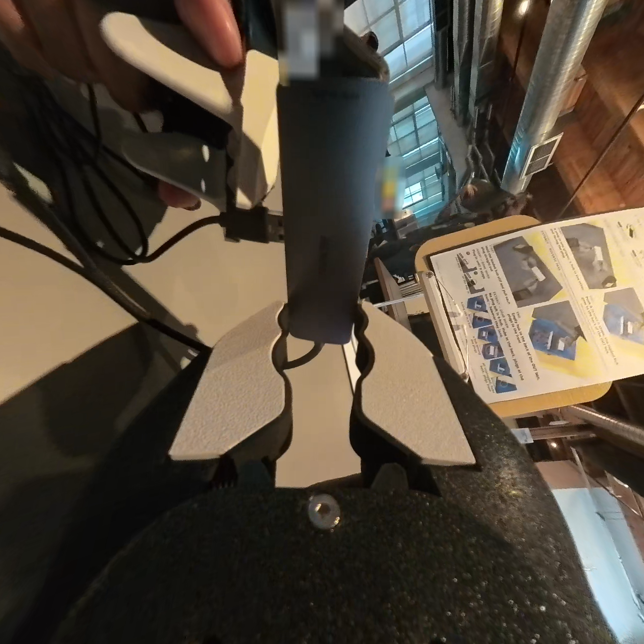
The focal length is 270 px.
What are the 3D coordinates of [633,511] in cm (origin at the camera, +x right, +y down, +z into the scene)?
(506.8, 307.2, 439.2)

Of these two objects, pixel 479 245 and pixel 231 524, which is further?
pixel 479 245

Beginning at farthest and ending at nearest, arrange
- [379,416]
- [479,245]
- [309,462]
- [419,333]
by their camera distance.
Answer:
1. [419,333]
2. [479,245]
3. [309,462]
4. [379,416]

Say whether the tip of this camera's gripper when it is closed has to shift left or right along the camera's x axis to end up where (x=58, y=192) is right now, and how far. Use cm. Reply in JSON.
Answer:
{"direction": "left", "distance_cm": 13.4}

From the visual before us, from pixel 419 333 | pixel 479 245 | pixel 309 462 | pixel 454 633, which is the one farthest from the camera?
pixel 419 333

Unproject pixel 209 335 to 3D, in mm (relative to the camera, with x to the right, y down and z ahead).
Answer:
(-83, 10, 200)

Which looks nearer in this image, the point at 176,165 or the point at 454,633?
the point at 454,633

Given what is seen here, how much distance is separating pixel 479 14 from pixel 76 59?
6.614 m

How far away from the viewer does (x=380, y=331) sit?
101 millimetres

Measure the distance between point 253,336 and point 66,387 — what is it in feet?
0.304

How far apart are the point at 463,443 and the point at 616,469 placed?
5800 millimetres

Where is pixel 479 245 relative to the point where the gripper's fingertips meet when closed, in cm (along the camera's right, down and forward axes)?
(29.4, -13.3, 36.2)

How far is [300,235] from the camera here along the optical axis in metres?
0.100

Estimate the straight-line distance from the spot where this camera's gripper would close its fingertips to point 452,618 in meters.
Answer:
0.119

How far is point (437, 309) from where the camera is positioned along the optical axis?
0.490m

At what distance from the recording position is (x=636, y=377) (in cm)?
386.2

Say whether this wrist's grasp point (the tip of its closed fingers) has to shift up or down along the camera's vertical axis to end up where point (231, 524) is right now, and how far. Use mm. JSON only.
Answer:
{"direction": "down", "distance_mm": 46}

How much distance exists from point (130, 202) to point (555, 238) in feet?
2.064

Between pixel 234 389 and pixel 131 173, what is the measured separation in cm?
18.7

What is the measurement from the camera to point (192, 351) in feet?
0.599

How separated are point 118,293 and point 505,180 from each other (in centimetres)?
582.7

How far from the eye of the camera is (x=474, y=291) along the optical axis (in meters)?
0.492

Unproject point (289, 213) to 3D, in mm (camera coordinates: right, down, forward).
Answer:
(-11, -38, 95)

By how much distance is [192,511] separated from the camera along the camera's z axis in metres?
0.048

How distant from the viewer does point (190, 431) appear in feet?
0.216

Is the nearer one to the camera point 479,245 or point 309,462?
point 309,462

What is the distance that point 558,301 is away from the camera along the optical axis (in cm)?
46.1
